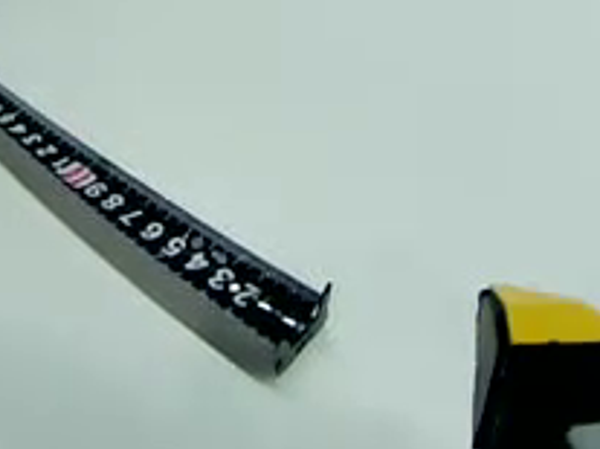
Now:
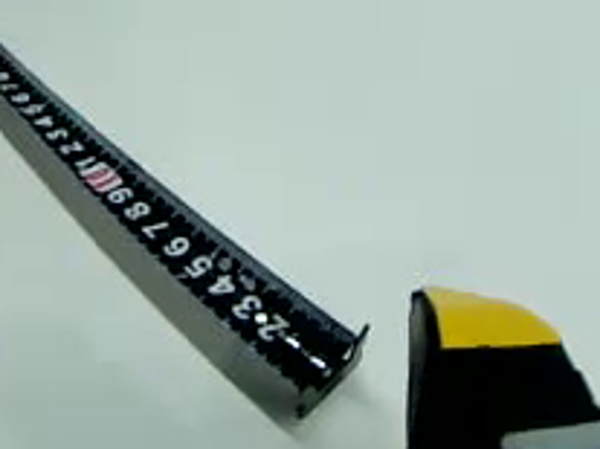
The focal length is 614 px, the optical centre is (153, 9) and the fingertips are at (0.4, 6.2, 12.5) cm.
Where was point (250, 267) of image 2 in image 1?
[220, 244]
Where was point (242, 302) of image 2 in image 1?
[216, 275]
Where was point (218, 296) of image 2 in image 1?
[194, 271]
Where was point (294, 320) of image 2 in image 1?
[264, 286]
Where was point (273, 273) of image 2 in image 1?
[242, 247]
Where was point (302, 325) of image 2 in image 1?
[272, 290]
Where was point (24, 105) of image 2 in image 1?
out of view
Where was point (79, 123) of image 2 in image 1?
[51, 127]
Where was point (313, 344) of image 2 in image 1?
[283, 305]
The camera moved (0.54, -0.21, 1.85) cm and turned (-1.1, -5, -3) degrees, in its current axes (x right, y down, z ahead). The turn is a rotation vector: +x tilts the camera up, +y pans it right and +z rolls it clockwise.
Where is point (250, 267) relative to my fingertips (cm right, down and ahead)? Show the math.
Same point in image 1: (220, 244)
Lens distortion: too large to triangulate
Depth: about 16.2 cm
Right of the camera: about 2.8 cm
Down from the camera: about 7.3 cm
From the fingertips = (right, down, depth) - fingertips = (2.8, 7.3, 16.2) - (0.4, 6.2, 12.5) = (2.4, 1.1, 3.7) cm
Between the fingers? no
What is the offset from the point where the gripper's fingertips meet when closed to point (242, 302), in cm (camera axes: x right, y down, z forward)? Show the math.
Same point in image 1: (216, 275)
Lens distortion: too large to triangulate
Depth: about 15.3 cm
Right of the camera: about 2.4 cm
Down from the camera: about 8.0 cm
From the fingertips = (right, down, depth) - fingertips = (2.4, 8.0, 15.3) - (0.4, 6.2, 12.5) = (2.0, 1.8, 2.8) cm
Between the fingers? no
